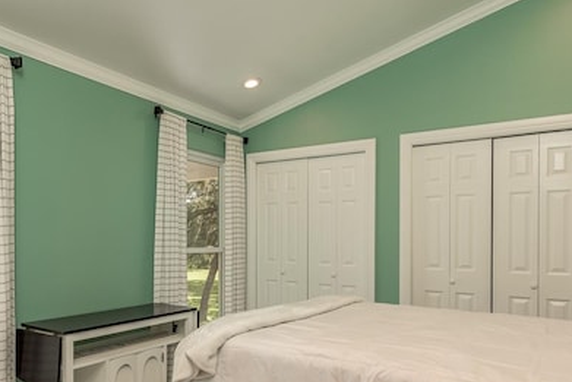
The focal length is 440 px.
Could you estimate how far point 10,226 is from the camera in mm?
2471

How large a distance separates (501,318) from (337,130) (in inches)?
88.0

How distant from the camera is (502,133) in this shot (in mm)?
3304

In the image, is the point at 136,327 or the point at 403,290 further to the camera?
the point at 403,290

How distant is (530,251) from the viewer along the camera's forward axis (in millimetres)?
3176

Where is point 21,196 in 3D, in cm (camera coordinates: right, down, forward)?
(-161, 4, 261)

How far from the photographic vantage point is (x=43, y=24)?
8.62ft

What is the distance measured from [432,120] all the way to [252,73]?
4.93 ft

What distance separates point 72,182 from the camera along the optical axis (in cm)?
290

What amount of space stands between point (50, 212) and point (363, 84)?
271 centimetres

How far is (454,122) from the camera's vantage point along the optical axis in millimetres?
3488

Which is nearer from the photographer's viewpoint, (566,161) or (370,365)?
(370,365)

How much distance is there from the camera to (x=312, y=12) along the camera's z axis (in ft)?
10.2

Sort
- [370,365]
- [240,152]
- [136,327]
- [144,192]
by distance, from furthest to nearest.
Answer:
1. [240,152]
2. [144,192]
3. [136,327]
4. [370,365]

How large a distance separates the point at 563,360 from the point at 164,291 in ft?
9.08

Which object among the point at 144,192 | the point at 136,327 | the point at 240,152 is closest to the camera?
the point at 136,327

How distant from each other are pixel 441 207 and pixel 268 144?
1785 millimetres

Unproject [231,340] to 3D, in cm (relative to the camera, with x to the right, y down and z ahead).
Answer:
(-22, 61, 173)

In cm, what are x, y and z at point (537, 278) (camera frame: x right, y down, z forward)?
(180, 64, 313)

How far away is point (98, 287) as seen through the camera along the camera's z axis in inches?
118

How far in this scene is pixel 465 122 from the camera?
3.44 m

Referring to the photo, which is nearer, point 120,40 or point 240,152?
point 120,40

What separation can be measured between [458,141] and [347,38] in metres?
1.17
